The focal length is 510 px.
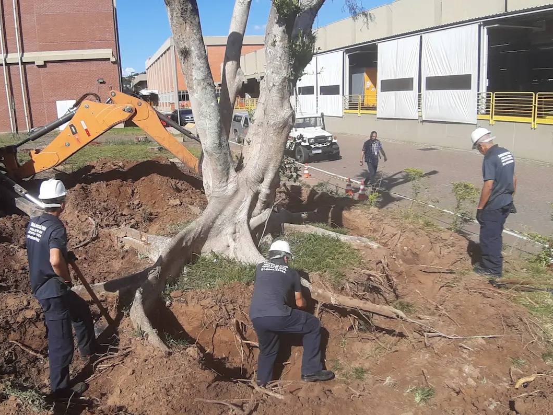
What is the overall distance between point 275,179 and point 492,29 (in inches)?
686

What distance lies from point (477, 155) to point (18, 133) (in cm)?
2352

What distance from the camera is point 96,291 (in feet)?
18.9

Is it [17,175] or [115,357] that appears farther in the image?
[17,175]

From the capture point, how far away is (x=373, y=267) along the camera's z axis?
679cm

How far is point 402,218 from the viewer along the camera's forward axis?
8.95 meters

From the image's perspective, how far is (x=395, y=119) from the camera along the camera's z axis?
25.7 meters

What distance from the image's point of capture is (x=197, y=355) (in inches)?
196

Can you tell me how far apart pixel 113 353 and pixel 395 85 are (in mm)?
23066

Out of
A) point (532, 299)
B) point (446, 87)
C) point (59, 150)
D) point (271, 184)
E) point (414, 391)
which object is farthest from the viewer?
point (446, 87)

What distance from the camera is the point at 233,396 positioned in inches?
175

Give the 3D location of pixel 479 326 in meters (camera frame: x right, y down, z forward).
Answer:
(2.18, 1.29, 5.63)

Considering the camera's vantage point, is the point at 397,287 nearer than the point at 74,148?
Yes

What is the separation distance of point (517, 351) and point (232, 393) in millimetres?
2869

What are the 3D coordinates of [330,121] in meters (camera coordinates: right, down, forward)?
(3.34, -5.36, 32.11)

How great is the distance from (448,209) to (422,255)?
367 cm

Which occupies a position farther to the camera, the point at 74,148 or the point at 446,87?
the point at 446,87

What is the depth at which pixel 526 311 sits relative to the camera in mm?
5801

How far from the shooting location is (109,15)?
2822cm

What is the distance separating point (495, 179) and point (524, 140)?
13202 millimetres

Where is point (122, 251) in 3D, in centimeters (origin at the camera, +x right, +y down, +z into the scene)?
(-221, 63, 727)

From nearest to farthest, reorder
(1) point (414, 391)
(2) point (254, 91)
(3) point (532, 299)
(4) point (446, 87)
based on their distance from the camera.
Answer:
(1) point (414, 391) → (3) point (532, 299) → (4) point (446, 87) → (2) point (254, 91)

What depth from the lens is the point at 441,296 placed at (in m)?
6.42
